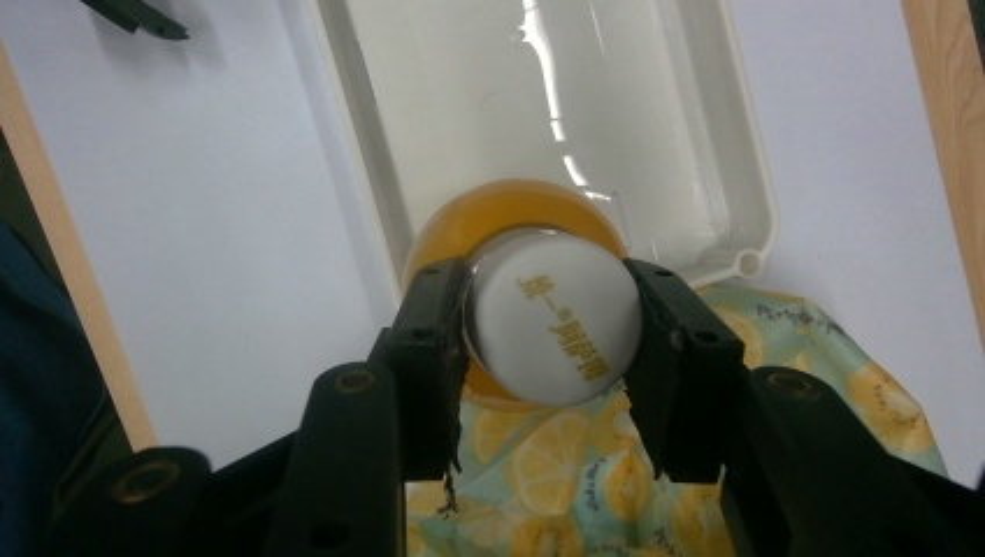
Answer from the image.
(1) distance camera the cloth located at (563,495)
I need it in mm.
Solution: About 211 mm.
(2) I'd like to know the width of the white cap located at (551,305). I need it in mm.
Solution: Approximately 32 mm.
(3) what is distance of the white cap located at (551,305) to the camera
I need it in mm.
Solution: Approximately 92 mm.
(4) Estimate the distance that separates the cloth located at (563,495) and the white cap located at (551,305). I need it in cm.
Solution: About 14.9 cm.
